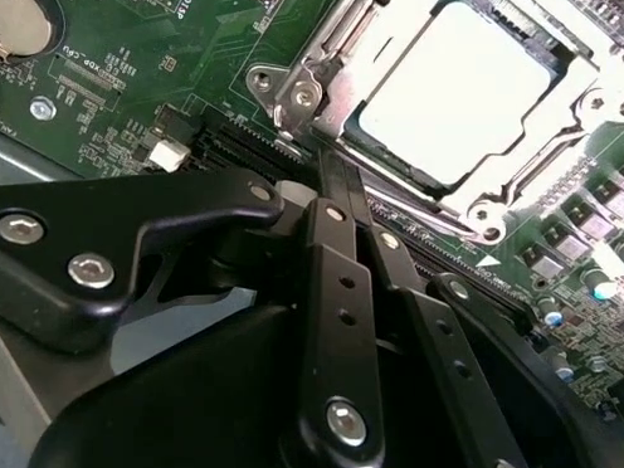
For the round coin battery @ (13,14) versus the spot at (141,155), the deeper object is the spot at (141,155).
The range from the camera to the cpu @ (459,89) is 13.9 cm.
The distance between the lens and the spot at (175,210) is 9.2 cm.
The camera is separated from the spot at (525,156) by 15.4 cm.
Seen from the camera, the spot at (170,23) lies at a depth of 13.7 cm.
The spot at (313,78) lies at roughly 14.0 cm from the camera.
